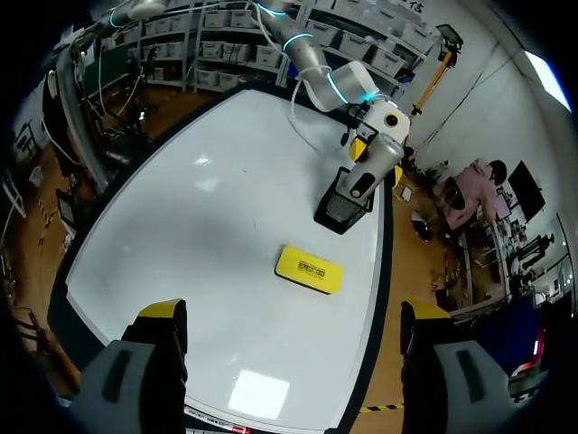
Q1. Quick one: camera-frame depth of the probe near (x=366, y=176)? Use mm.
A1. around 262 millimetres

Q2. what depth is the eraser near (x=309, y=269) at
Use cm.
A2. around 30.1 centimetres

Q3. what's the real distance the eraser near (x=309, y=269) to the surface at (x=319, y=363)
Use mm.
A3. around 162 millimetres

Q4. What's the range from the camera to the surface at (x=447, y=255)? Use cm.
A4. around 165.9 centimetres

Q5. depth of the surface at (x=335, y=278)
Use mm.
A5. around 304 millimetres

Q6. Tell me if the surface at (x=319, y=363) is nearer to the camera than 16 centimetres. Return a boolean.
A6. false

